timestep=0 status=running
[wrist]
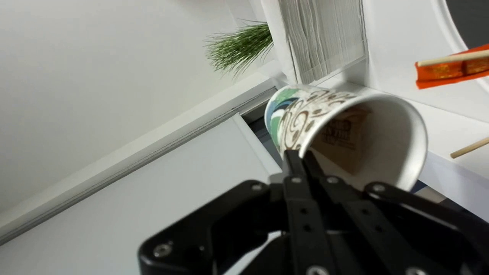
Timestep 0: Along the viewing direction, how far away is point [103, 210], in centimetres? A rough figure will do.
102
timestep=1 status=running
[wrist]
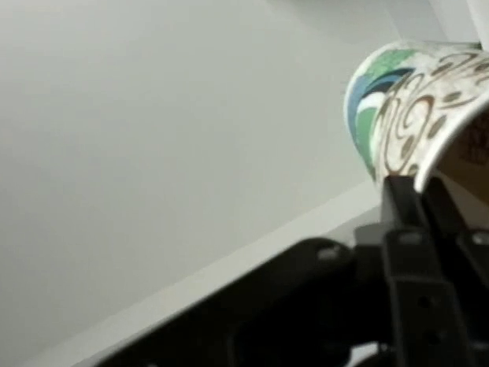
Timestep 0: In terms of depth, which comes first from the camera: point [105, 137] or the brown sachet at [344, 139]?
brown sachet at [344, 139]
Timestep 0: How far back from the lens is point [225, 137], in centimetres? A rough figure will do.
109
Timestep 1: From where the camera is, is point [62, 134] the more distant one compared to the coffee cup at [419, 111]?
yes
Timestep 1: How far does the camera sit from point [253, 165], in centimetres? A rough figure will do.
138
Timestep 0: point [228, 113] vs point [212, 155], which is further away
point [228, 113]
